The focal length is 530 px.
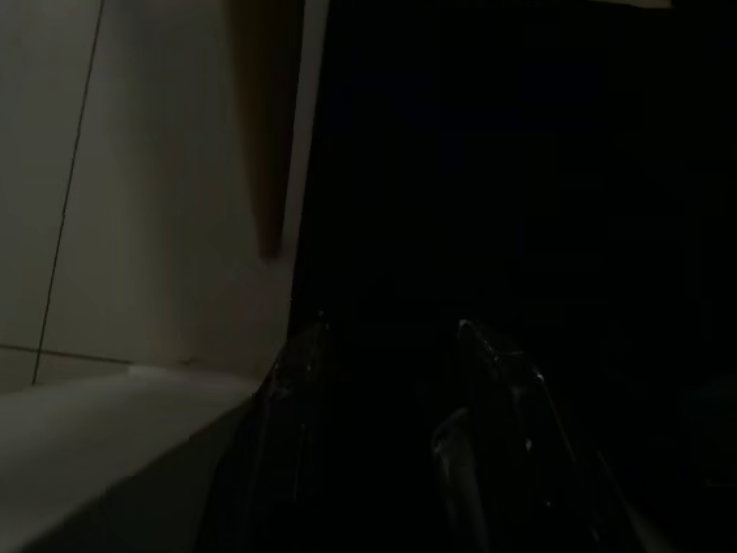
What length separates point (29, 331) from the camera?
696mm

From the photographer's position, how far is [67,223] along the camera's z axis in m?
0.71

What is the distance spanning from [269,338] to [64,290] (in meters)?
0.28

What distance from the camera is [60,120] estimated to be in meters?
0.73

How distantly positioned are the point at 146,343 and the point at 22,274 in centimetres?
19.5

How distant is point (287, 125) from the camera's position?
43.6 cm

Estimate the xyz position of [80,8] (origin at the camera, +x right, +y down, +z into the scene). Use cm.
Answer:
(-41.9, -38.9, 76.0)

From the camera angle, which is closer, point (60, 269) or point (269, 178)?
point (269, 178)

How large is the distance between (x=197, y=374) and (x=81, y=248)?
0.24m

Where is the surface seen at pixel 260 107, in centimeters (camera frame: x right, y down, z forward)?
(-8.2, -12.7, 39.9)

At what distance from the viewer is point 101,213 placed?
71.7cm

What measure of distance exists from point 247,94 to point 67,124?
480 mm

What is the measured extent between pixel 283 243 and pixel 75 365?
0.32 metres

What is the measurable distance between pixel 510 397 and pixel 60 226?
775 mm

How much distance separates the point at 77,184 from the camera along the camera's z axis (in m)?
0.72

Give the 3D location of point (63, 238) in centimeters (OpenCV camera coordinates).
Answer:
(-41.5, -5.2, 71.2)

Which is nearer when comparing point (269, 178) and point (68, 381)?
point (269, 178)

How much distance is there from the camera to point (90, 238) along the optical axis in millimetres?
713

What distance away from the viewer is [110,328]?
69.9 centimetres

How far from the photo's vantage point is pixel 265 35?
13.11 inches

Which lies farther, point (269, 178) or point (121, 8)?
point (121, 8)
